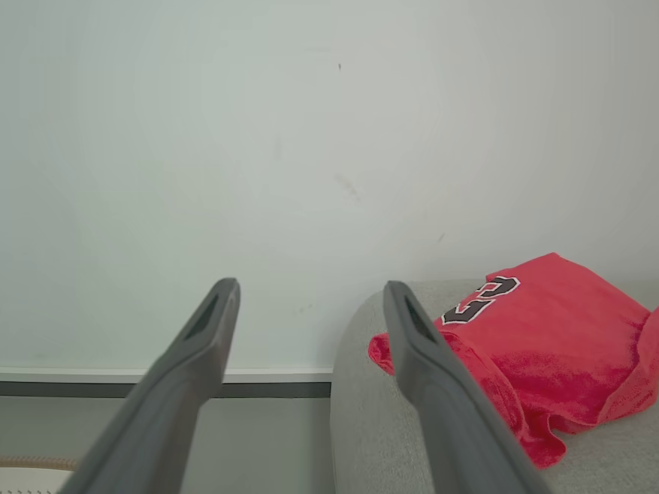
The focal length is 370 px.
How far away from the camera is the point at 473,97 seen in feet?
1.697

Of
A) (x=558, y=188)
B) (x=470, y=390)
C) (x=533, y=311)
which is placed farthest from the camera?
(x=558, y=188)

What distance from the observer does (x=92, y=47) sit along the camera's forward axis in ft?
1.512

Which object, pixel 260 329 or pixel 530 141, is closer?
pixel 530 141

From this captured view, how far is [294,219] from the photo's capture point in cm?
57.1

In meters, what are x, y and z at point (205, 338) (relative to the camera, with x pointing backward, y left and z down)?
(-0.082, 0.029, 0.021)

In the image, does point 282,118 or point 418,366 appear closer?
point 418,366

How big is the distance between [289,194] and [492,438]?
515 mm

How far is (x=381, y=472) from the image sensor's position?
11.02 inches

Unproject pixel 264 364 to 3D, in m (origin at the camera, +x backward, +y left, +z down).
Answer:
(-0.678, 0.127, 0.224)

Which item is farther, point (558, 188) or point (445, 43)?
point (558, 188)

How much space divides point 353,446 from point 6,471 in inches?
17.09

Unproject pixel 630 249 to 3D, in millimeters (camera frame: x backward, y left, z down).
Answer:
(-628, -514, 4)

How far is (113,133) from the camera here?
50.2 cm

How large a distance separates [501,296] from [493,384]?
0.106 meters

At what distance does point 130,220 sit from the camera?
0.551 meters

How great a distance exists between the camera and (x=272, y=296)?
62.1 centimetres

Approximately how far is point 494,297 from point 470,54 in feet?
1.133

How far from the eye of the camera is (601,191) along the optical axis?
58.2cm

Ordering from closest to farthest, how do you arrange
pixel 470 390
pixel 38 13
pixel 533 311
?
1. pixel 470 390
2. pixel 533 311
3. pixel 38 13

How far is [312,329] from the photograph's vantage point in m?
0.655

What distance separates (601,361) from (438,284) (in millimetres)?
218

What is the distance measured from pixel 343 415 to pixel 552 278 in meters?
0.250
